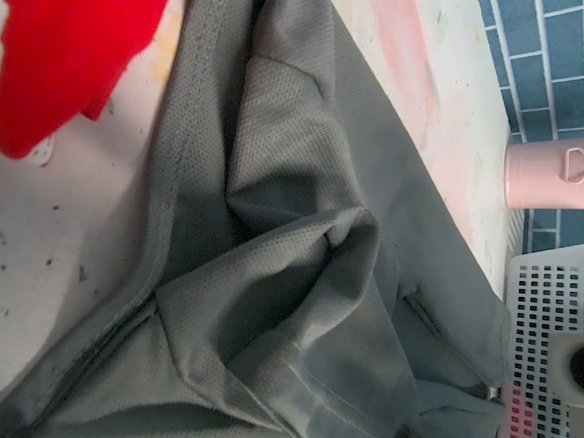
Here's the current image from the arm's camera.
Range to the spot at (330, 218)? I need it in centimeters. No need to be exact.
14 centimeters

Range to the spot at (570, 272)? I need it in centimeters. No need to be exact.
62 centimeters

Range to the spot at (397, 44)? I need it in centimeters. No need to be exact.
30 centimeters

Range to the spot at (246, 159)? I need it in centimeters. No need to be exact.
13 centimeters

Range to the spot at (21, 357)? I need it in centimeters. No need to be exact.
9 centimeters

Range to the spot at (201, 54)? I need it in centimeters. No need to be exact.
13 centimeters

